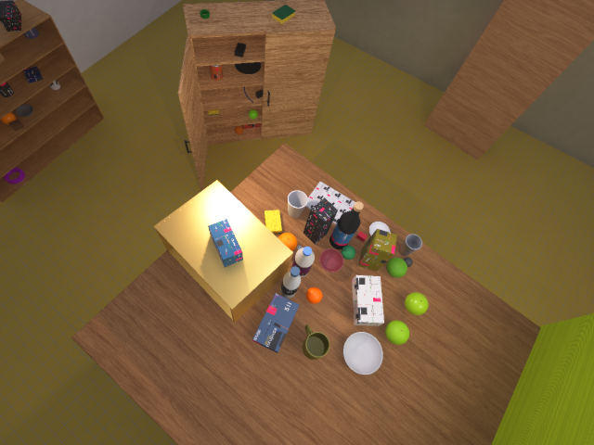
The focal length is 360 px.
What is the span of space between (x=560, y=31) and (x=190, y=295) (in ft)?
7.638

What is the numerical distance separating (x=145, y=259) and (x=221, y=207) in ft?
3.938

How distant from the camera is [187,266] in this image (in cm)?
131.5

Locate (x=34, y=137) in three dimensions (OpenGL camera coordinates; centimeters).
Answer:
(-166.4, 53.9, -225.9)

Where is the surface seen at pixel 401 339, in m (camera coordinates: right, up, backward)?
(0.362, -0.407, -1.233)

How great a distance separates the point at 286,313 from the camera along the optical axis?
4.117 ft

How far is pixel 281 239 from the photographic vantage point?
134.4 centimetres

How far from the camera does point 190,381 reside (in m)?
1.159

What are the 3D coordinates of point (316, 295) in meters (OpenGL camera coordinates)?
(0.072, -0.262, -1.279)

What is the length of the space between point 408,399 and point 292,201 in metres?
0.830

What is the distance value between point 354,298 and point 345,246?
20.5 cm

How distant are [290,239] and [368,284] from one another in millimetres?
332

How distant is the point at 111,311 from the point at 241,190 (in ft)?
2.150

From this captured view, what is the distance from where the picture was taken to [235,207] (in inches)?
47.81

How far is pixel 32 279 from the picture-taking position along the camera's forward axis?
2.039 m

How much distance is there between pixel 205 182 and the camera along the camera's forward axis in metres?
2.451

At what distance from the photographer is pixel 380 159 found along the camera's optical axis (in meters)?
2.717

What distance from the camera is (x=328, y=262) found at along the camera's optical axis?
1393 millimetres

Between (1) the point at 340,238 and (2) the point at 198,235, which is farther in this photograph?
(1) the point at 340,238

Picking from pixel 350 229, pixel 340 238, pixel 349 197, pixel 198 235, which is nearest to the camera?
pixel 198 235

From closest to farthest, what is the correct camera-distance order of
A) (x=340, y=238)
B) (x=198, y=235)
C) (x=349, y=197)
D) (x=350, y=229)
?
(x=198, y=235) < (x=350, y=229) < (x=340, y=238) < (x=349, y=197)

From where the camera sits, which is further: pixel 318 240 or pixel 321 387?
pixel 318 240
